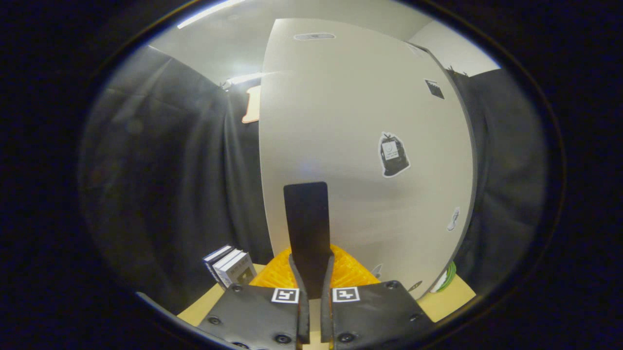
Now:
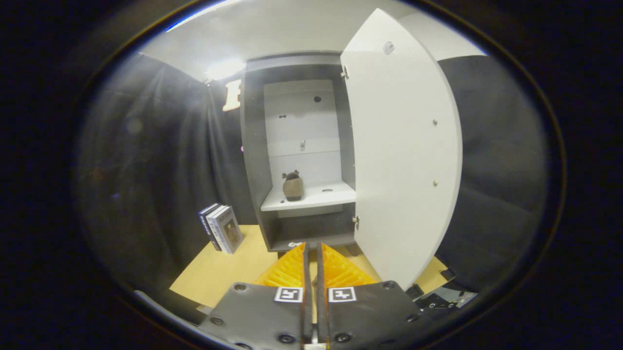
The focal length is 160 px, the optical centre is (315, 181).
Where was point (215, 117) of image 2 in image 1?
[233, 130]
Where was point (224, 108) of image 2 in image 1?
[243, 119]
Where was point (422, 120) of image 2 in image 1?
out of view
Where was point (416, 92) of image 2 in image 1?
out of view
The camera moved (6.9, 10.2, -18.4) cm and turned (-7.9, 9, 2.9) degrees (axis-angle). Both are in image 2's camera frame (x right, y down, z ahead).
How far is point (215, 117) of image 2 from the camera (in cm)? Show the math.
Same point in image 1: (233, 130)
Lens distortion: too large to triangulate
Depth by eye ≈ 86.0 cm
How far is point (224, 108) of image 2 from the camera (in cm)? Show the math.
Same point in image 1: (243, 119)
Lens distortion: too large to triangulate
Depth by eye ≈ 88.0 cm
